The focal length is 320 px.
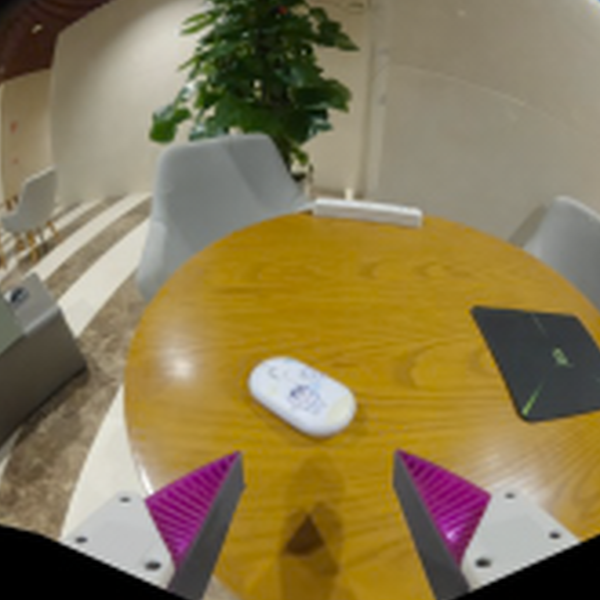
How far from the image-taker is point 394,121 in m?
0.924

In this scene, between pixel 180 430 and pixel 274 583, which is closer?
pixel 274 583

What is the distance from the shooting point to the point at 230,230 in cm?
119.7

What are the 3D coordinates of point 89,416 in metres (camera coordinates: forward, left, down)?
(1.094, 0.938, 0.471)

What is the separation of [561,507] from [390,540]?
0.181m

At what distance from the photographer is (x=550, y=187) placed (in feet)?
3.034

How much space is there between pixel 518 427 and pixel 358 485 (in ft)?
0.598

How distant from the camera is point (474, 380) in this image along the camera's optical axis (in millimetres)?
307

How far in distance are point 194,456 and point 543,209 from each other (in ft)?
4.662

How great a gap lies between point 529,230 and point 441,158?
501 mm

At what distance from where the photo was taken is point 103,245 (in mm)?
2470

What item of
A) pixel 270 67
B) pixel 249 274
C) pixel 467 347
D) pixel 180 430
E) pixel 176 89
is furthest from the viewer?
pixel 176 89

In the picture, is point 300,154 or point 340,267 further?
point 300,154

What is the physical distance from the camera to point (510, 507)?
0.072 meters

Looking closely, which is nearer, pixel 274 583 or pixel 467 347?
pixel 274 583

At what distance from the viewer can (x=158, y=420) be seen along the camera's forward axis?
0.883 feet

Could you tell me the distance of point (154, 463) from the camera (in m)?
0.231

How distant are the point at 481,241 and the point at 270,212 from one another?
83.2 centimetres

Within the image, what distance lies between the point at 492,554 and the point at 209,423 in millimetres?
261

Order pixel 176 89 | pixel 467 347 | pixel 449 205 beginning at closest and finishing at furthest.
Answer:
pixel 467 347
pixel 449 205
pixel 176 89

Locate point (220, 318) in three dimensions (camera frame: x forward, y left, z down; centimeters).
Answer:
(39.6, 10.2, 2.1)

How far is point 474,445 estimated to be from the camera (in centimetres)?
24.1

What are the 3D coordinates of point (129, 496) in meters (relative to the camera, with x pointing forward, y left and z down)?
(0.089, 0.066, 0.071)
